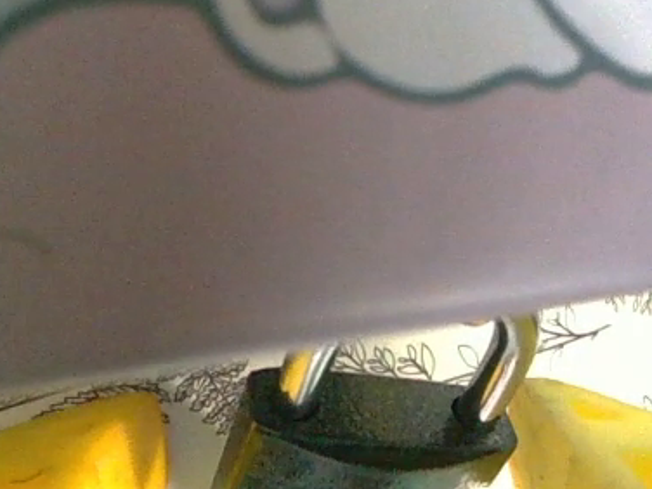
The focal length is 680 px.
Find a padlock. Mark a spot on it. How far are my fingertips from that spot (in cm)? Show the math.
Where the fingertips would meet: at (332, 418), depth ≈ 9.4 cm
Padlock: at (351, 477), depth ≈ 7.3 cm
Forward = object depth - fingertip depth = 7.3 - 9.4 = -2.1 cm
Right of the fingertips ≈ 0.2 cm
Down from the fingertips ≈ -0.1 cm
Straight-line distance = √(forward² + right² + down²) = √((-2.1)² + 0.2² + (-0.1)²) = 2.1 cm
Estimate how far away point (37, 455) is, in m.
0.073
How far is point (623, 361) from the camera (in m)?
0.124
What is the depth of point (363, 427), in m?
0.075
